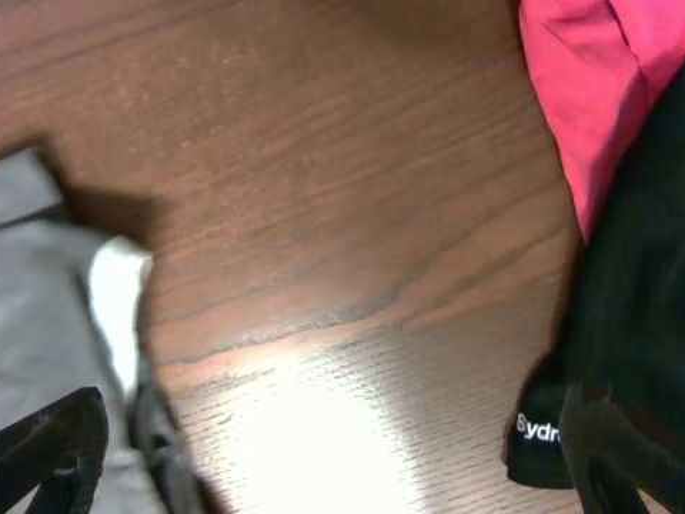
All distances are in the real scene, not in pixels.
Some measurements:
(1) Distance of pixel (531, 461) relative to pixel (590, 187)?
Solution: That's roughly 153 mm.
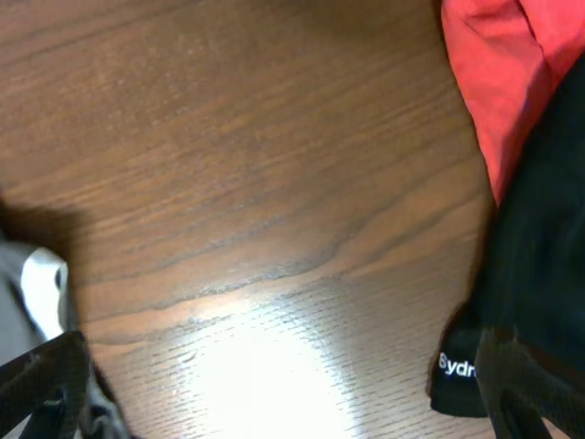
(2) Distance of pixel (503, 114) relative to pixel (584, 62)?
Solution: That's roughly 47 mm.
